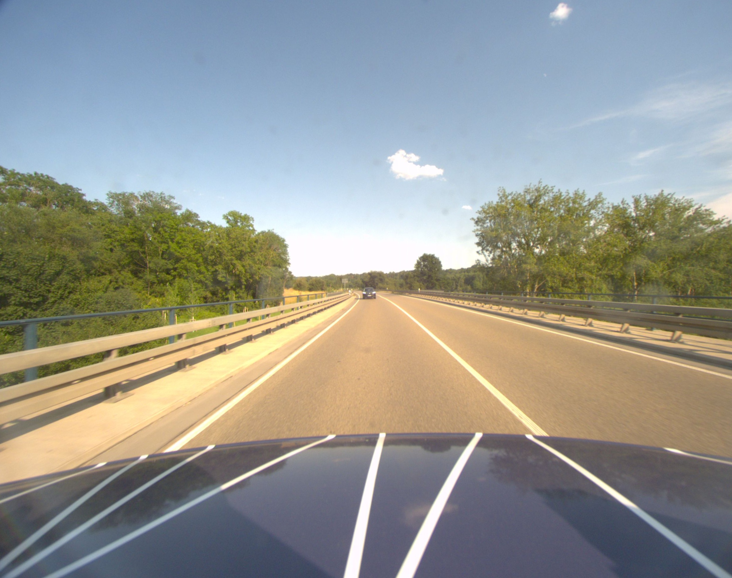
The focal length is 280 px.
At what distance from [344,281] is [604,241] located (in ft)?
133

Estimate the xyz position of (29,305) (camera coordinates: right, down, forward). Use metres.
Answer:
(-21.96, 1.08, 20.17)

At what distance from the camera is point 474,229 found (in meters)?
38.7

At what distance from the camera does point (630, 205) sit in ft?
166

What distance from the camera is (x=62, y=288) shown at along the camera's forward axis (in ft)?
69.6

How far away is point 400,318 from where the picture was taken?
14886 mm

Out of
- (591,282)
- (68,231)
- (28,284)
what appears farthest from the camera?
(68,231)

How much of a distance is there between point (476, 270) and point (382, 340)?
39313 mm

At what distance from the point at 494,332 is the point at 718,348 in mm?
4976

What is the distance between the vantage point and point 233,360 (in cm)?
665

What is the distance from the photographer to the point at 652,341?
22.1 feet

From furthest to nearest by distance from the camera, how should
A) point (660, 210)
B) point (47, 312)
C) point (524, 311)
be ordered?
point (660, 210), point (47, 312), point (524, 311)

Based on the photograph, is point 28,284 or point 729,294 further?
point 729,294

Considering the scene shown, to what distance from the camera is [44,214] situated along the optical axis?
41.0 m

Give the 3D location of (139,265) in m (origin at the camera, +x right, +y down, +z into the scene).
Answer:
(-41.47, -4.28, 55.32)

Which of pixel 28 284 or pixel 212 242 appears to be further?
pixel 212 242

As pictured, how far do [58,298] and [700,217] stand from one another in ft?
263

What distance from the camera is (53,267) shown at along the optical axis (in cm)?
2081

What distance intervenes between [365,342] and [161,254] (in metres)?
54.6

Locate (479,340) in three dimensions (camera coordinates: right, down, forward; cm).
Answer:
(341, 153, 823)

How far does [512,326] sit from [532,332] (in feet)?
4.38

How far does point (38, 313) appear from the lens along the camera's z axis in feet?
65.0

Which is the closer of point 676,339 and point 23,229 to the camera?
point 676,339
